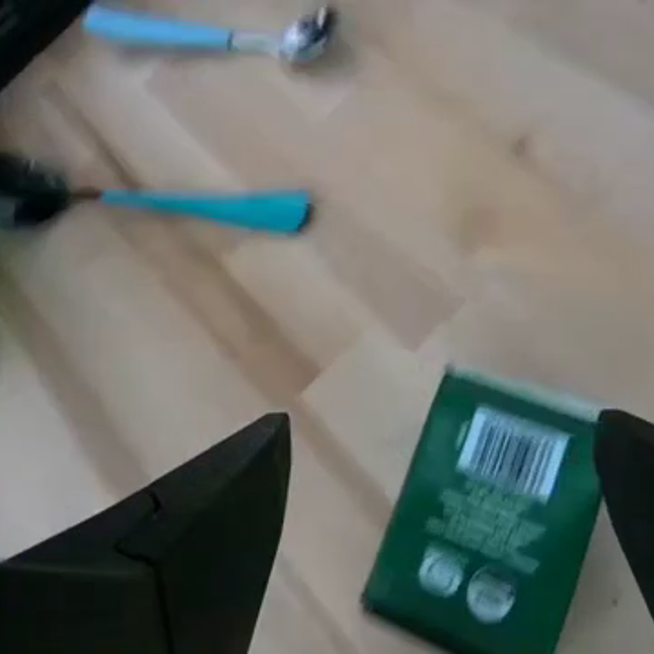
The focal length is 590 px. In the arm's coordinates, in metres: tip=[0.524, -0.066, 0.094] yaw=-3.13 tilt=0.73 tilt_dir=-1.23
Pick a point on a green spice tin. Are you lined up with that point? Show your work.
Green spice tin: pixel (485, 524)
Where the gripper would land, going straight down: (495, 475)
Gap right in the picture: about -0.003 m
Gap up in the picture: about -0.014 m
Picture right, in the arm's axes = (cos(yaw), sin(yaw)) = (cos(-3.13), sin(-3.13)) = (-1.000, -0.012)
Picture up, in the arm's axes = (-sin(yaw), cos(yaw)) = (0.012, -1.000)
Move = gap right * picture right + gap up * picture up = -0.003 * (-1.000, -0.012) + (-0.014) * (0.012, -1.000) = (0.003, 0.014) m
Target = tip + move = (0.524, -0.066) + (0.003, 0.014) = (0.527, -0.052) m
Distance to move = sqrt(0.003^2 + 0.014^2) = 0.014 m
Lined up (within 0.02 m)? 0.014 < 0.02, so yes
